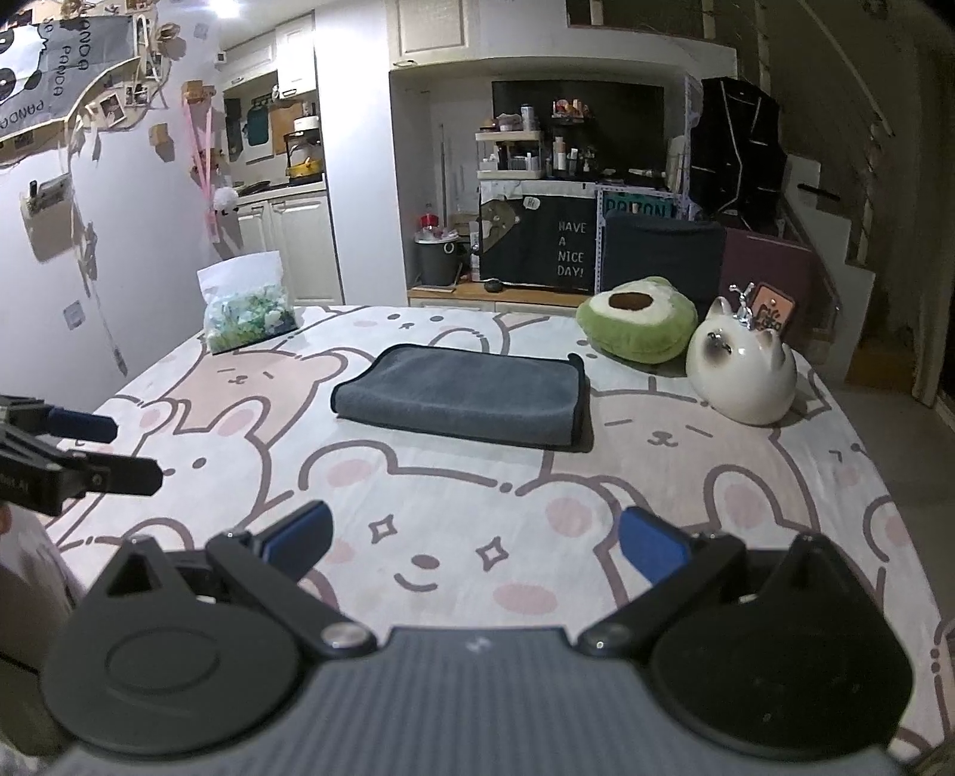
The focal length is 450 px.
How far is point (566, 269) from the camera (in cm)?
219.9
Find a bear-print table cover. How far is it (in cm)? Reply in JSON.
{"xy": [449, 532], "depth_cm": 38.3}
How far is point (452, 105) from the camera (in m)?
2.155
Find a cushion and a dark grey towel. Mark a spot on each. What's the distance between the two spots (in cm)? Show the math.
Cushion: pixel (641, 322), depth: about 56.3 cm
Dark grey towel: pixel (446, 391), depth: about 55.3 cm
Gap in the image plane: about 27.8 cm
Depth gap = 56.3 - 55.3 = 1.0 cm
Straight-line distance = sqrt(gap in the image plane^2 + depth gap^2) = sqrt(27.8^2 + 1.0^2) = 27.8 cm
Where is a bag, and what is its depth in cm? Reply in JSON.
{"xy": [243, 292], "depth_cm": 72.7}
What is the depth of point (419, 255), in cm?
237.2
